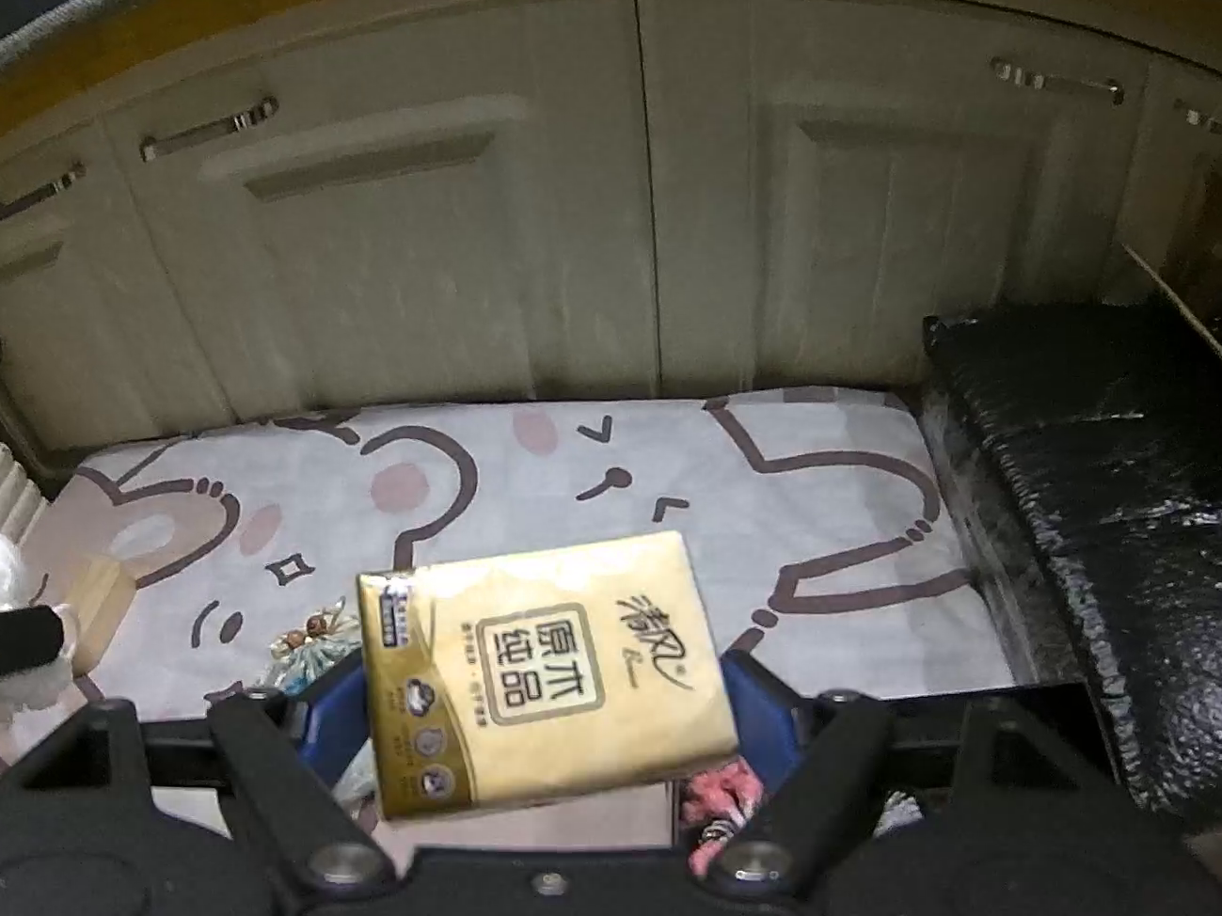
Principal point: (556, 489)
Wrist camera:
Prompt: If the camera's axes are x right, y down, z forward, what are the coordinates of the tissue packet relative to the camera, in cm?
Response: (-0.1, 3.2, 12.1)

